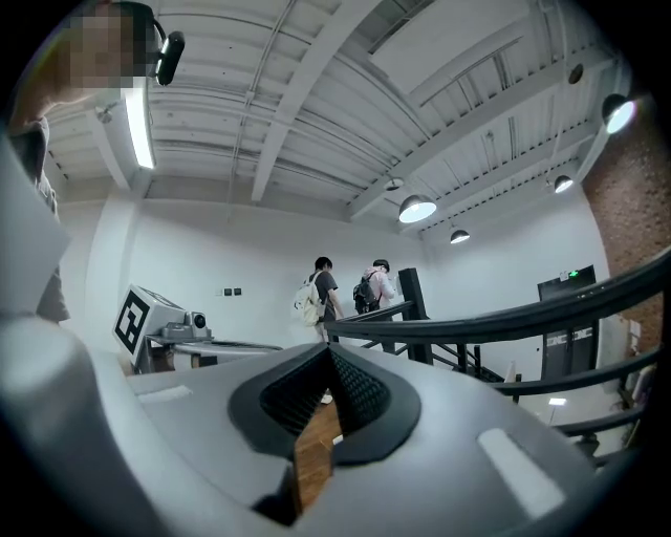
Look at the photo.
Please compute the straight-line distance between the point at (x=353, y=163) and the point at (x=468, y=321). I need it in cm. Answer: roughly 253.1 cm
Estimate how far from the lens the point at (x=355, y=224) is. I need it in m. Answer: roughly 3.331 m
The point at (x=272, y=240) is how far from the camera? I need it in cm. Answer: roughly 228.5 cm
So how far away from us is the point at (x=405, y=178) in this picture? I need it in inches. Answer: roughly 86.1 in
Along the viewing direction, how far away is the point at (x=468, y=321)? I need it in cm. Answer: roughly 35.9 cm
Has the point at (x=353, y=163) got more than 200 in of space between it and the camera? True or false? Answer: false
